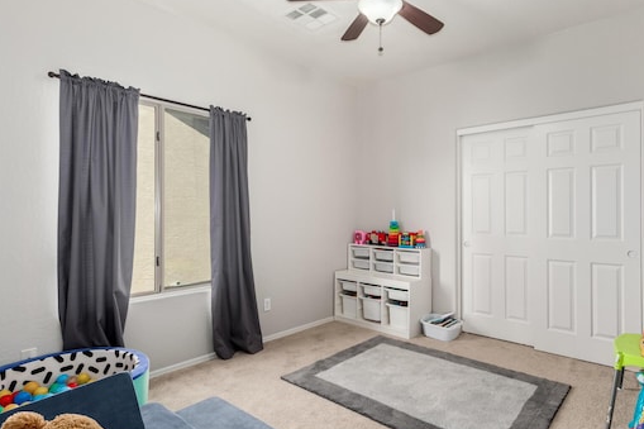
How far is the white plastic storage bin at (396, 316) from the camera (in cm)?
387.7
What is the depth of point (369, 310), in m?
4.082
